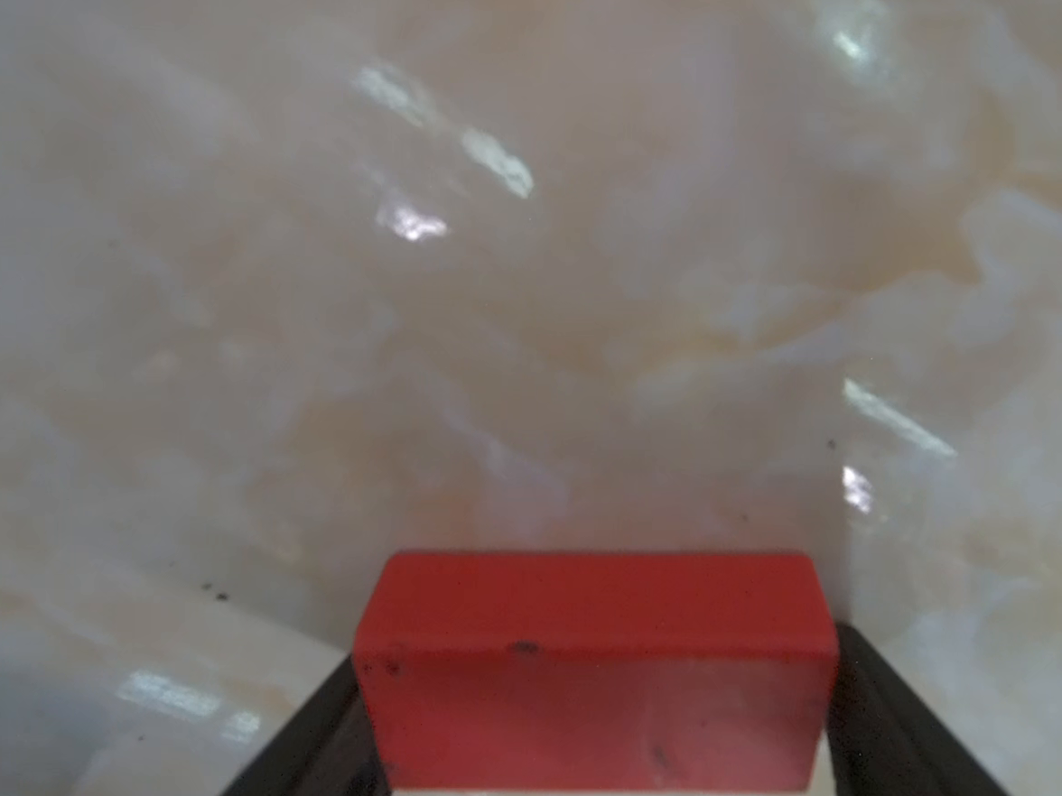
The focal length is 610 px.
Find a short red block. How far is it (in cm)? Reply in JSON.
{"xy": [547, 671], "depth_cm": 7.8}
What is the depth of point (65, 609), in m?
0.096
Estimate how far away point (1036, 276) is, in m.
0.069
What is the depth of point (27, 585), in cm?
9.4
